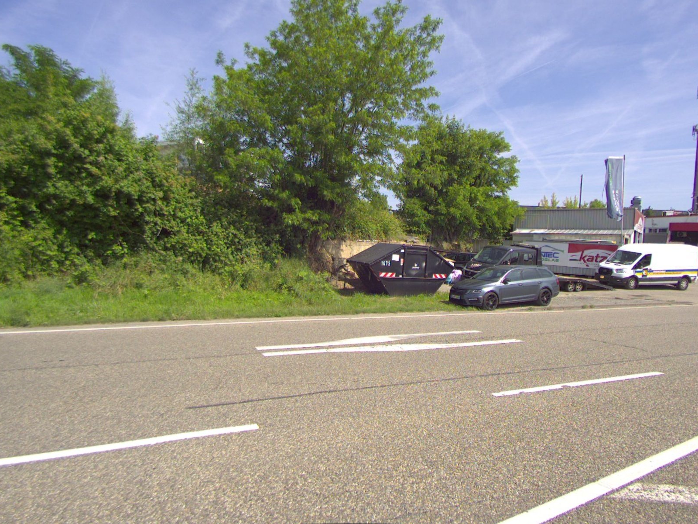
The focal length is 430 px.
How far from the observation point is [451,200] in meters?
28.2

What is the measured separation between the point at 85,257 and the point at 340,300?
8183 millimetres

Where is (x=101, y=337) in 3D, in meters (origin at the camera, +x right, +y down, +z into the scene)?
(-4.60, 1.35, 8.03)

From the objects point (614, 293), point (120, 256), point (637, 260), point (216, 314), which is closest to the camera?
point (216, 314)

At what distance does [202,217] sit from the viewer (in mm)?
14872

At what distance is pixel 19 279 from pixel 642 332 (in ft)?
52.1

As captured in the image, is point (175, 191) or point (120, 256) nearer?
point (120, 256)

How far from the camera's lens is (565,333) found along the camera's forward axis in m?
9.47

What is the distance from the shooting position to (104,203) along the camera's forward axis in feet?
42.3

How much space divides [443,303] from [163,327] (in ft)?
30.3

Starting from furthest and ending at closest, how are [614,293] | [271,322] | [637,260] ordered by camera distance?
1. [637,260]
2. [614,293]
3. [271,322]

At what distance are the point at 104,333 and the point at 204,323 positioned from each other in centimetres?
206

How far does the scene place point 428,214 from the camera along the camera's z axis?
28.7m

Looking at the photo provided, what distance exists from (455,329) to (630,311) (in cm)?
836

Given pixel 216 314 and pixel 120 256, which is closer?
pixel 216 314

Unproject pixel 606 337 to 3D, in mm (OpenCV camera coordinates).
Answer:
(5444, 1528, 8990)

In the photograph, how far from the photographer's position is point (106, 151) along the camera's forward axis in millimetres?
13291

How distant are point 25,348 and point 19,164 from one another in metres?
8.16

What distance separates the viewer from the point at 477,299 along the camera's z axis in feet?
49.8

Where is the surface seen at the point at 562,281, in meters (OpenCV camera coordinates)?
(11.04, 0.96, 22.01)

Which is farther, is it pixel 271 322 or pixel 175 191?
pixel 175 191

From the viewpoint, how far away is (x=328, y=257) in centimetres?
1959

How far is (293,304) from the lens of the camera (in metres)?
12.6
